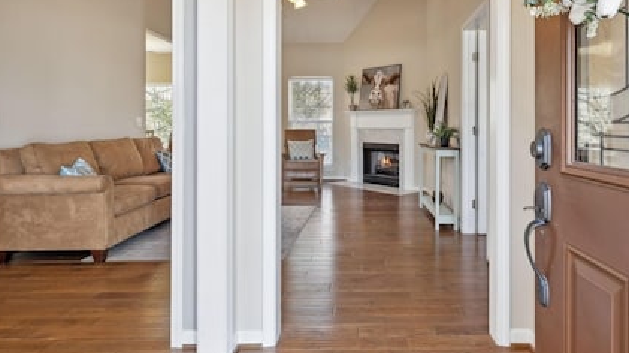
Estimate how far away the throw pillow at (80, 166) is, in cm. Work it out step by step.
Endpoints: (58, 173), (96, 173)
Real size ≈ 33.3 cm
Size in the image = 96 - 58 = 38 px
Focal length ≈ 450 px
Depth = focal length × real size / size in the image = 450 × 33.3 / 38 = 394.3 cm
